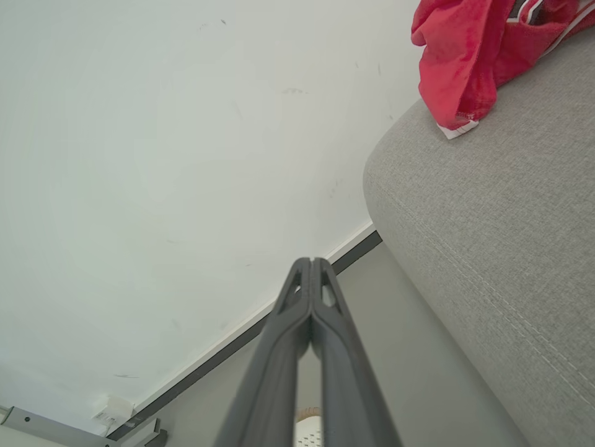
Query: how far away is the surface at (100, 281) from the camera in this shot
Give it in cm. Roughly is fine.
Result: About 75 centimeters
Query: Depth order question: does the surface at (201, 287) come after the surface at (465, 366) going away from the camera?
Result: Yes
Query: Is it the case that the surface at (368, 45) is closer to the camera than the surface at (406, 211)?
Result: No
Query: depth from camera for the surface at (401, 99)
Give it in cm. Roughly is fine.
Result: About 64 centimeters
Query: camera to the surface at (356, 38) distance pls
Give it in cm. Roughly is fine.
Result: About 58 centimeters
Query: Please give distance of the surface at (406, 211) from the surface at (368, 45). Give it in cm. Roughly is fine.
Result: About 43 centimeters
Query: How distant is the surface at (100, 281) from the surface at (356, 38) (cm)? Roughly is fine.
Result: About 79 centimeters
Query: Now find how far the surface at (201, 287) is from the surface at (401, 99). Give it in cm. Roughly is fine.
Result: About 65 centimeters
